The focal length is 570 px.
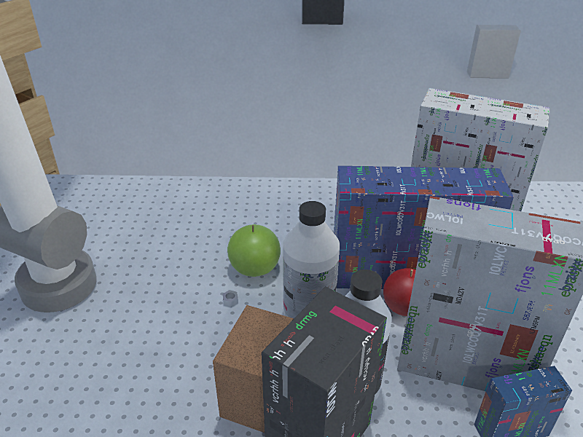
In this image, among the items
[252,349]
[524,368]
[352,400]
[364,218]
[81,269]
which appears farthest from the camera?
[81,269]

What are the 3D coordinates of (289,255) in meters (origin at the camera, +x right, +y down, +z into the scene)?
(-0.002, 0.042, 0.649)

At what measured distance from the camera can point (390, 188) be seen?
685 mm

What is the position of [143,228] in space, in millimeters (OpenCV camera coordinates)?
(-229, 15, 875)

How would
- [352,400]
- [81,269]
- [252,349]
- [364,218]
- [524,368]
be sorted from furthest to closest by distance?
1. [81,269]
2. [364,218]
3. [524,368]
4. [252,349]
5. [352,400]

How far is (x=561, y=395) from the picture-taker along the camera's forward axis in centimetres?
55.3

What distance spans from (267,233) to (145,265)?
18.7 centimetres

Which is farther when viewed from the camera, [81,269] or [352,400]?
[81,269]

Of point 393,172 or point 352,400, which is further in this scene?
point 393,172

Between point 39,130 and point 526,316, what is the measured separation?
180.2cm

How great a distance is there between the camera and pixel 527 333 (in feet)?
1.885

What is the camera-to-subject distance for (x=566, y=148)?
2617mm

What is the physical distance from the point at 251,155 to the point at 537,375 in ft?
6.838

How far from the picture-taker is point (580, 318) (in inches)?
28.85

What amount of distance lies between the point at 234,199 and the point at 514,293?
50.7 cm

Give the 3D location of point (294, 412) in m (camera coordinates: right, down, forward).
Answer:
(0.003, 0.169, 0.494)

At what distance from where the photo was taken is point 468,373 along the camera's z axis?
0.635 meters

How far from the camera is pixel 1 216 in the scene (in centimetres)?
68.7

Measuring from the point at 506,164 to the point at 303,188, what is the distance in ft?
1.137

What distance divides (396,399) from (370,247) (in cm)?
19.0

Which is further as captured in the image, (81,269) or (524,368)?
(81,269)

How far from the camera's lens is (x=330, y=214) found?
2.969 feet

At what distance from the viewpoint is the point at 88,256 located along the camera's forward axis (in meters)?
0.772
